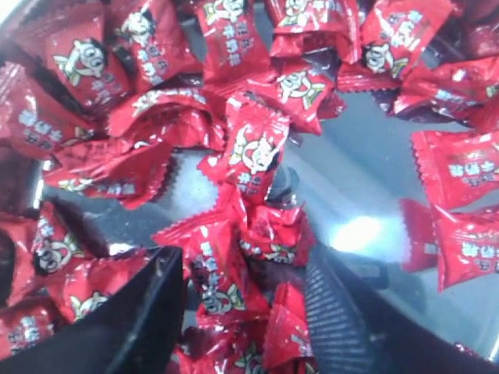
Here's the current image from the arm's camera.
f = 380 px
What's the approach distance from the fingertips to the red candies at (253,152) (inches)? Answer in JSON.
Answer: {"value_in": 0.8}
